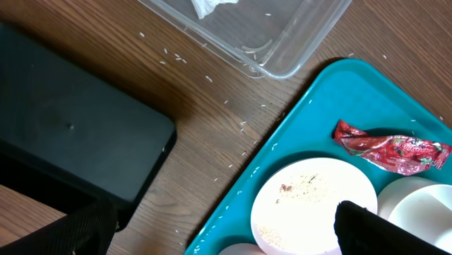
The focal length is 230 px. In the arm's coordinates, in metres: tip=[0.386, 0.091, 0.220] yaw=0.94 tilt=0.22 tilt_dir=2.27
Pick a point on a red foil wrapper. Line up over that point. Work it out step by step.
Red foil wrapper: at (405, 155)
Where the gripper would land: (217, 112)
Offset right in the image ≈ 0.248 m
Offset up in the image ≈ -0.051 m
Image right, in the arm's axes = (cos(yaw), sin(yaw)) = (cos(0.94), sin(0.94)) = (0.590, 0.808)
Image up, in the arm's axes = (-sin(yaw), cos(yaw)) = (-0.808, 0.590)
Move = offset right × image right + offset up × image up = 0.248 × (0.590, 0.808) + (-0.051) × (-0.808, 0.590) = (0.188, 0.170) m
New position = tip + move = (0.386, 0.091) + (0.188, 0.170) = (0.574, 0.261) m
Length of the move = √(0.188² + 0.170²) = 0.253 m
Lined up already (within 0.02 m)? 0.253 ≥ 0.02, so no
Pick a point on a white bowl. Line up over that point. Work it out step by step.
White bowl: at (314, 236)
Where the gripper would land: (217, 112)
Offset right in the image ≈ 0.153 m
Offset up in the image ≈ -0.197 m
Image right, in the arm's axes = (cos(yaw), sin(yaw)) = (cos(0.94), sin(0.94)) = (0.590, 0.808)
Image up, in the arm's axes = (-sin(yaw), cos(yaw)) = (-0.808, 0.590)
Move = offset right × image right + offset up × image up = 0.153 × (0.590, 0.808) + (-0.197) × (-0.808, 0.590) = (0.249, 0.007) m
New position = tip + move = (0.386, 0.091) + (0.249, 0.007) = (0.635, 0.098) m
Length of the move = √(0.249² + 0.007²) = 0.249 m
Lined up already (within 0.02 m)? 0.249 ≥ 0.02, so no
